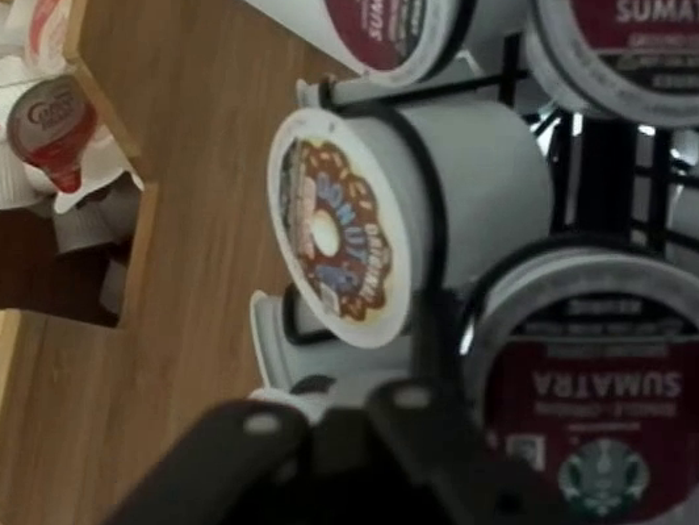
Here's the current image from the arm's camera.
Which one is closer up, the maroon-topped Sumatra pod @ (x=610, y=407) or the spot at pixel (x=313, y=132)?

The maroon-topped Sumatra pod @ (x=610, y=407)

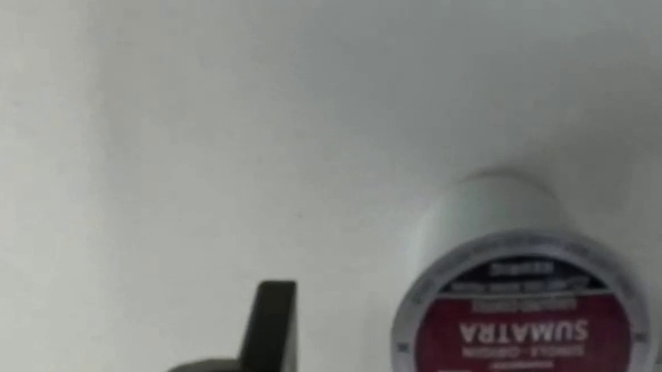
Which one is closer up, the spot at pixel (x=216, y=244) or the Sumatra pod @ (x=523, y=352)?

The Sumatra pod @ (x=523, y=352)

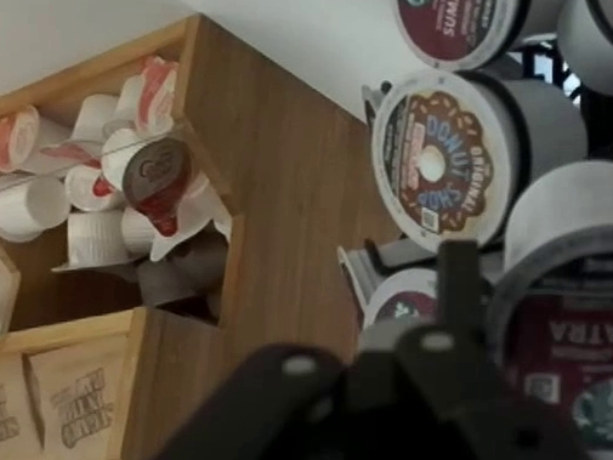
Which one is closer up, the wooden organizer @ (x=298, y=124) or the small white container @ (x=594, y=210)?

The small white container

